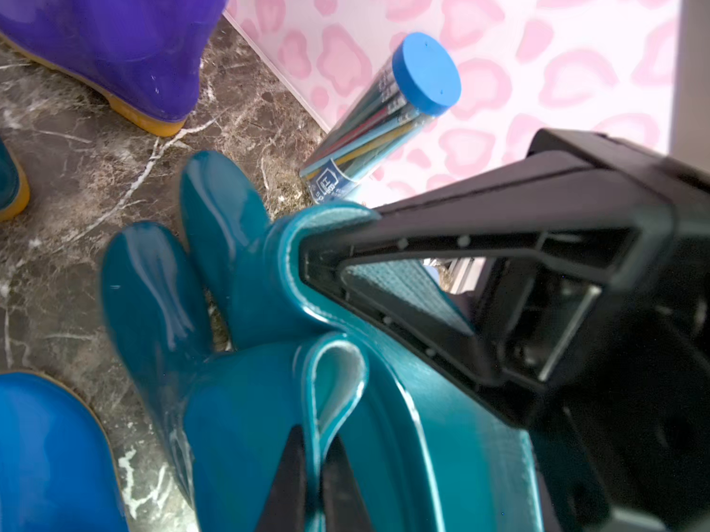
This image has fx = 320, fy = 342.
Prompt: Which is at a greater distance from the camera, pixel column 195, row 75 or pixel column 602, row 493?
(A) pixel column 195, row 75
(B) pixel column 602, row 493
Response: (A)

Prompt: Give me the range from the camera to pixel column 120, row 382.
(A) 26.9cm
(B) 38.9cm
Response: (A)

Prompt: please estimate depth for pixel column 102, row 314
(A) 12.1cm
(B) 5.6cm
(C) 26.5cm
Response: (C)

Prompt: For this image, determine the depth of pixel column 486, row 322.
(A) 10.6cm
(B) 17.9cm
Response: (A)

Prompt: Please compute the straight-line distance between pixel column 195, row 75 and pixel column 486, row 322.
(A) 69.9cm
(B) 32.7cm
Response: (B)

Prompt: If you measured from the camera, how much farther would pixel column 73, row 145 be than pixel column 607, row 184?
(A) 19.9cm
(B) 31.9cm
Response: (A)

